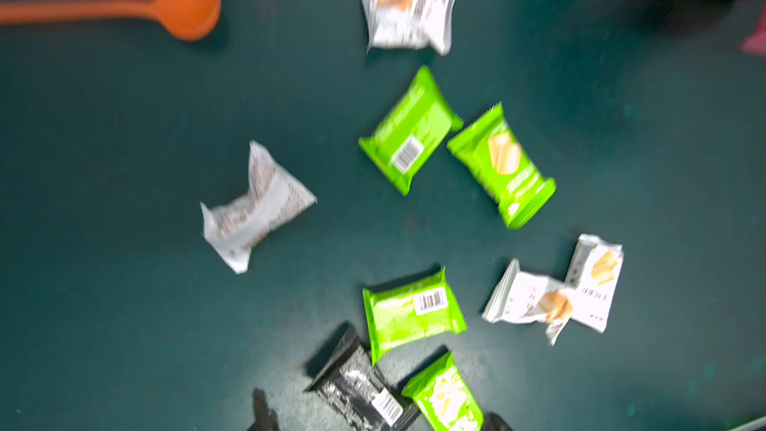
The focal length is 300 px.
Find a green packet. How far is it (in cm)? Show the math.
Pixel: (411, 132)
Opposite edges: (381, 169), (443, 97)
Size in pixels = sqrt((443 - 381)^2 + (169 - 97)^2) = 95 px
Real size: about 7.4 cm
Depth = focal length * real size / size in pixels = 300 * 7.4 / 95 = 23.4 cm
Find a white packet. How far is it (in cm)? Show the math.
Pixel: (238, 224)
Opposite edges: (210, 244), (285, 170)
Size in pixels = sqrt((285 - 210)^2 + (244 - 170)^2) = 105 px
Real size: about 6.5 cm
Depth = focal length * real size / size in pixels = 300 * 6.5 / 105 = 18.6 cm
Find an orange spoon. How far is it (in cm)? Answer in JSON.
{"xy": [187, 18], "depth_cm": 19.9}
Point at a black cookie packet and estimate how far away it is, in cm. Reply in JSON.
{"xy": [349, 384], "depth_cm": 22.1}
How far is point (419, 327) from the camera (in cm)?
23.5
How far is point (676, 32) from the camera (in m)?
0.312
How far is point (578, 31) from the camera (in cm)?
28.4
